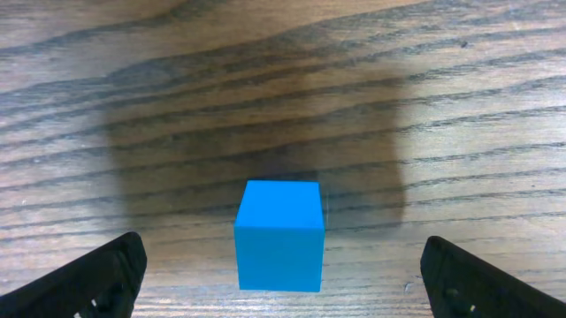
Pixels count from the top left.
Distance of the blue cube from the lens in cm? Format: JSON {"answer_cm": 8.3}
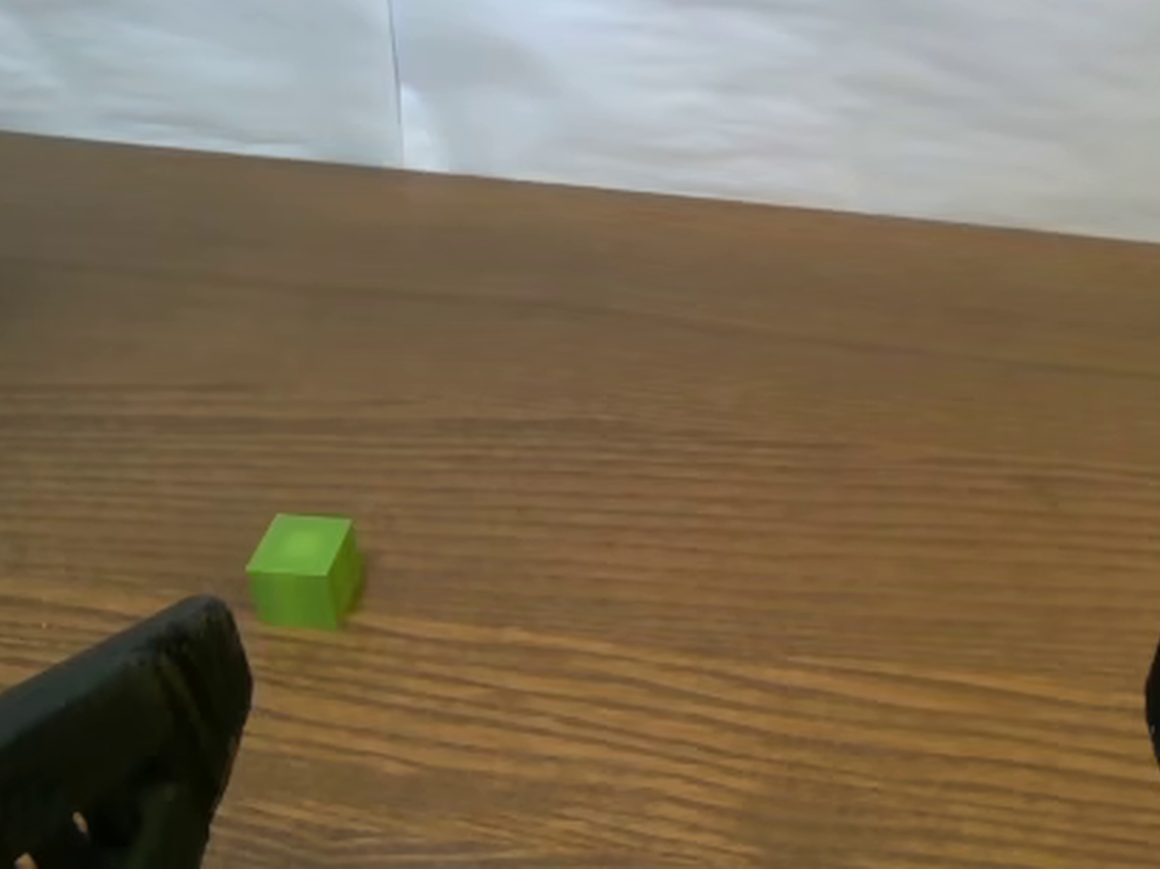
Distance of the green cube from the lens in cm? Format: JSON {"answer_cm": 29.7}
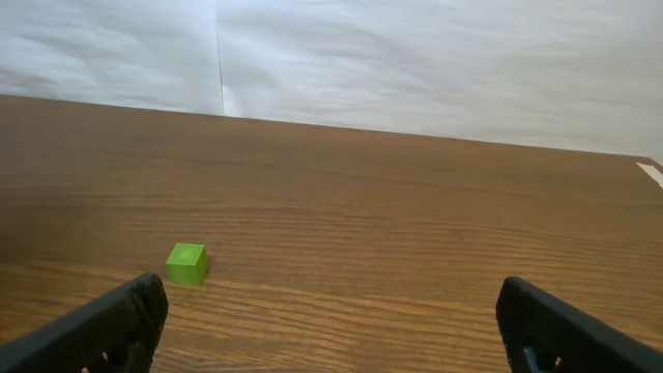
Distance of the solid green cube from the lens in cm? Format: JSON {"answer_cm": 29.7}
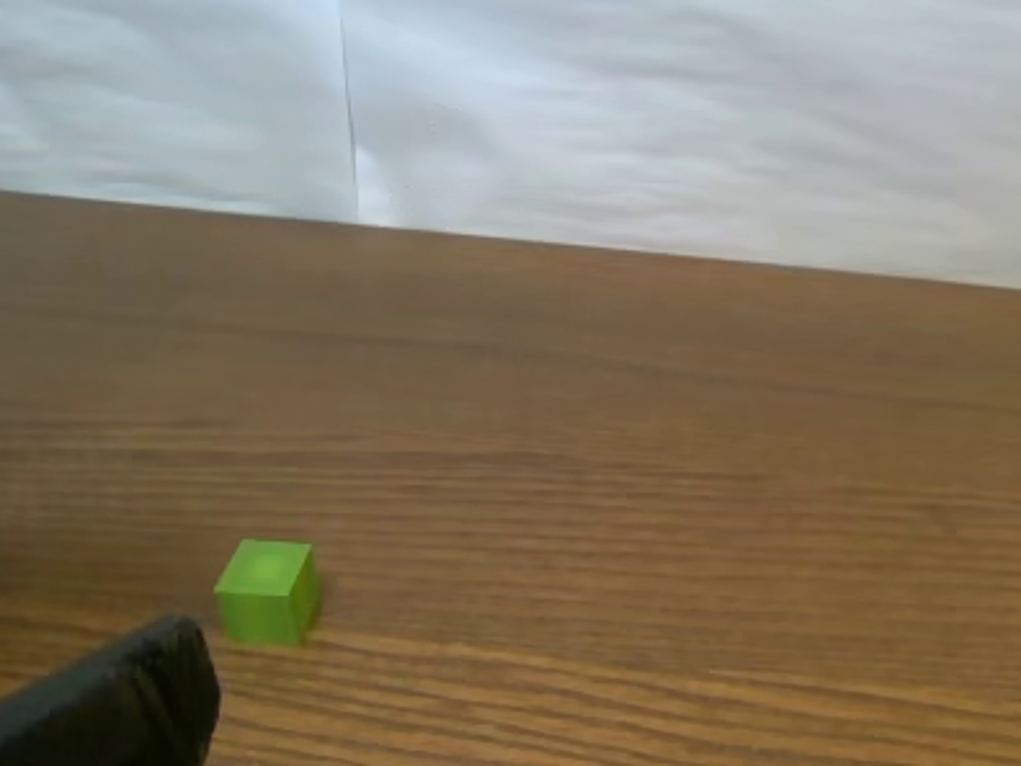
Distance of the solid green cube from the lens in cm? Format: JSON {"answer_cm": 29.7}
